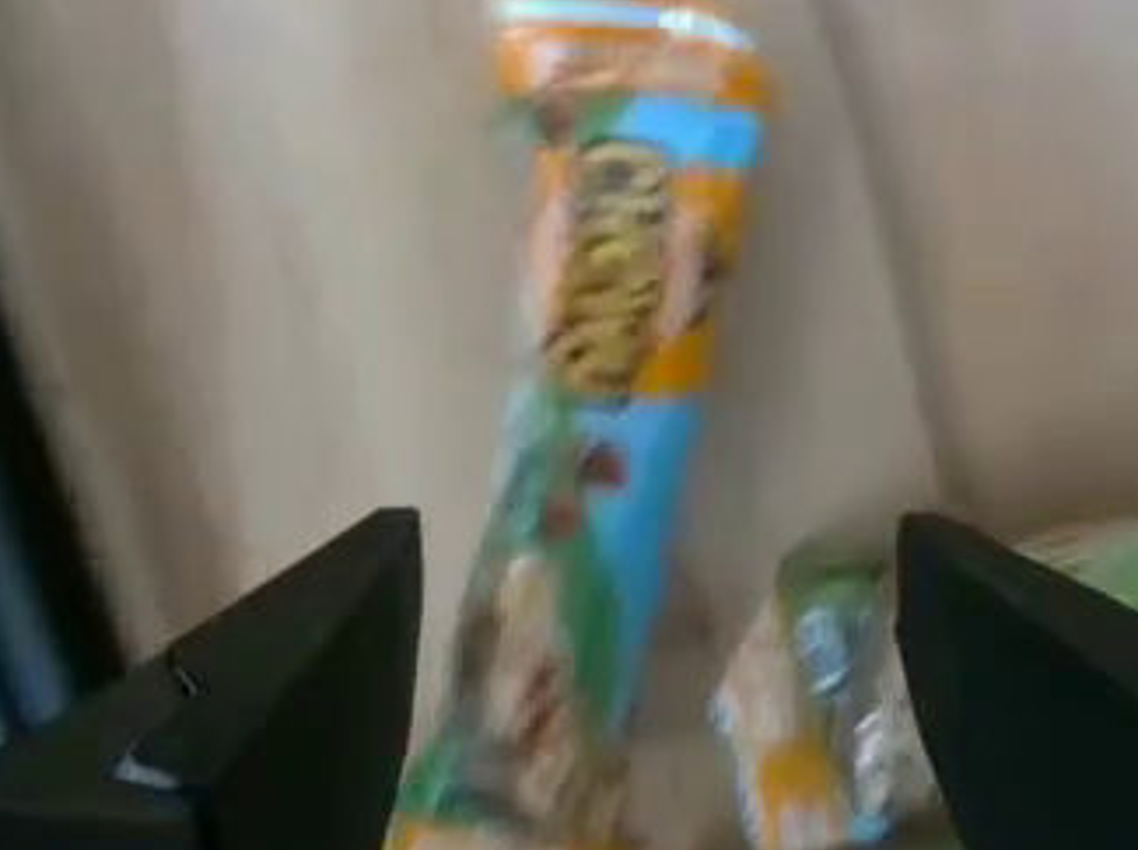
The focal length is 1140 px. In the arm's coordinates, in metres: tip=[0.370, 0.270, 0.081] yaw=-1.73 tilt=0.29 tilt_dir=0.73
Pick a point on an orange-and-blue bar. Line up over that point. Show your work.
Orange-and-blue bar: pixel (611, 320)
Spot straight below the gripper: (719, 418)
Error right in the image ~ -0.012 m
Error up in the image ~ 0.017 m
Image right, in the arm's axes = (cos(yaw), sin(yaw)) = (cos(-1.73), sin(-1.73)) = (-0.159, -0.987)
Image up, in the arm's axes = (-sin(yaw), cos(yaw)) = (0.987, -0.159)
Move = error right * image right + error up * image up = -0.012 * (-0.159, -0.987) + 0.017 * (0.987, -0.159) = (0.019, 0.009) m
Target = tip + move = (0.370, 0.270) + (0.019, 0.009) = (0.389, 0.279) m
Distance to move = sqrt(0.019**2 + 0.009**2) = 0.021 m
Already lined up (within 0.02 m)? 0.021 >= 0.02, so no
